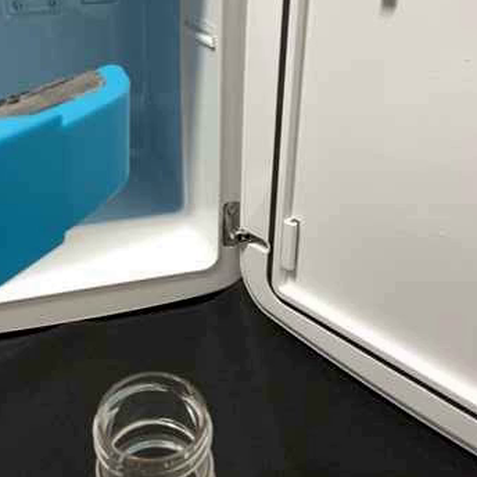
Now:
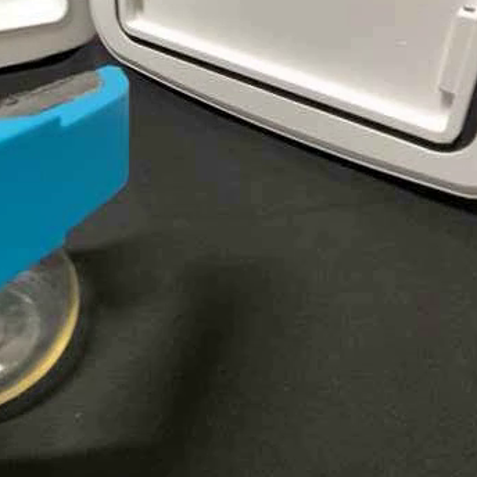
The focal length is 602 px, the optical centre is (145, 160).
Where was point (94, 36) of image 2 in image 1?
[240, 284]
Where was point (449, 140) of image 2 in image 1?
out of view
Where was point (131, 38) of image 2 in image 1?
[281, 300]
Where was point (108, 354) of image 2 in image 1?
out of view
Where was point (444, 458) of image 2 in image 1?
out of view
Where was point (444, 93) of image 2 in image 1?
out of view
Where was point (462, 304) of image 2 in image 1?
out of view
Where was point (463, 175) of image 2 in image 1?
out of view
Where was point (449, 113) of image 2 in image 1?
out of view
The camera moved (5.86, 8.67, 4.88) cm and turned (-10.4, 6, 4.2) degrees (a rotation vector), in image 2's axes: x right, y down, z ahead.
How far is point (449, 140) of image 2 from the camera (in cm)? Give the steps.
Match in image 1: out of view, so can't triangulate
Depth by eye ≈ 24.9 cm
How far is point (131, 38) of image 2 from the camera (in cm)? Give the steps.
Match in image 1: (281, 300)
Lens distortion: small
With the camera's turn undone = (281, 300) rotated by (10.4, -6, -4.2) degrees = (219, 179)
Parallax in y = 179 − 38 = 141 px
Pixels from centre = 179 − 160 = 19 px
Depth = (focal length × move down − pixels from centre × move ahead) ÷ parallax = (602 × 8.67 − 19 × 4.88) ÷ 141 = (5219.34 − 92.72) ÷ 141 = 5126.62 ÷ 141 = 36.4 cm
